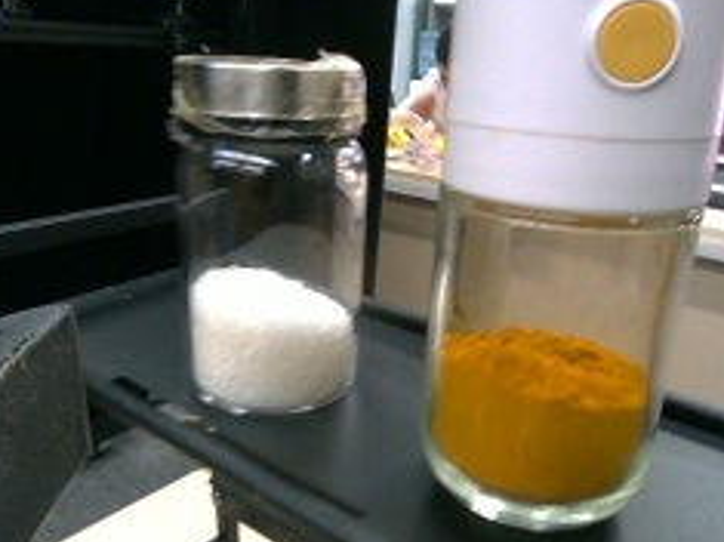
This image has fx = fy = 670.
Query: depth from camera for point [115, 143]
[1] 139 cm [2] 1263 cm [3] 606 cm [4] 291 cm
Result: 1
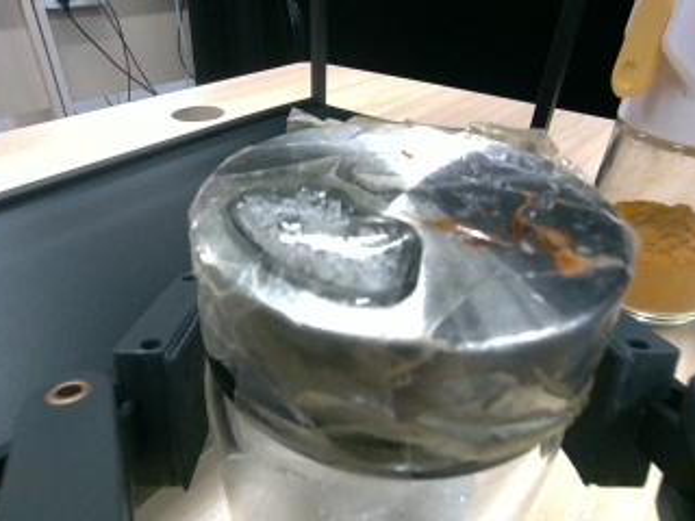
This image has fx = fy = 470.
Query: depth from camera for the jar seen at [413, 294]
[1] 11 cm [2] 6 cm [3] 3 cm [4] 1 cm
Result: 2
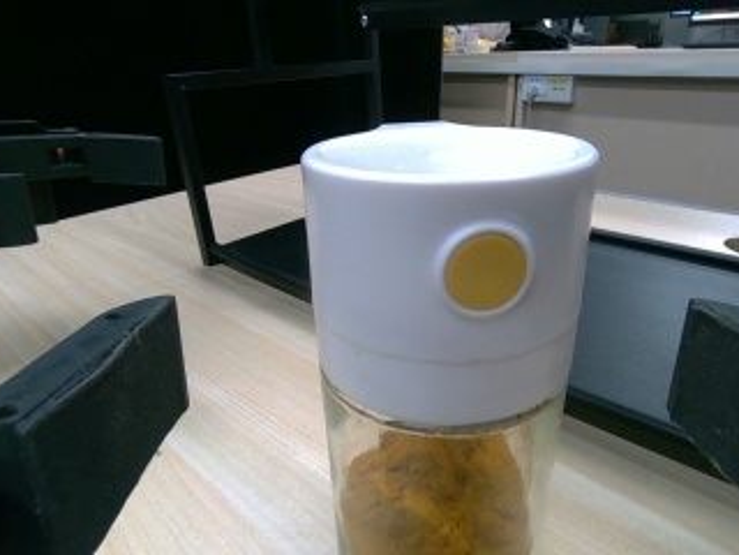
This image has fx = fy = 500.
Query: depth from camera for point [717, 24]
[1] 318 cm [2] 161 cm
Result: 2
